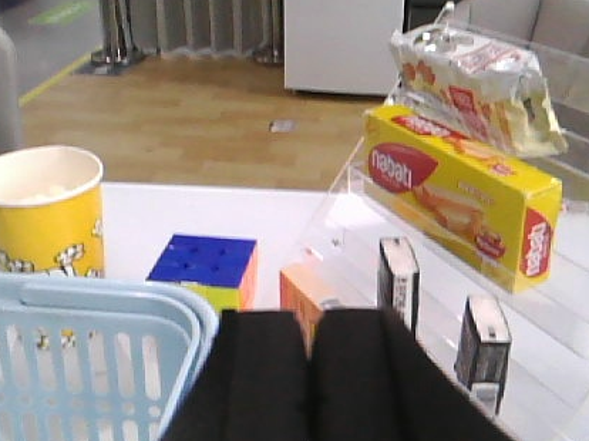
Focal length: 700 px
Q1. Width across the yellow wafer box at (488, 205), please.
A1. 8.9 centimeters.

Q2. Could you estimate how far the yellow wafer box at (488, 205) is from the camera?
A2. 52.4 centimeters.

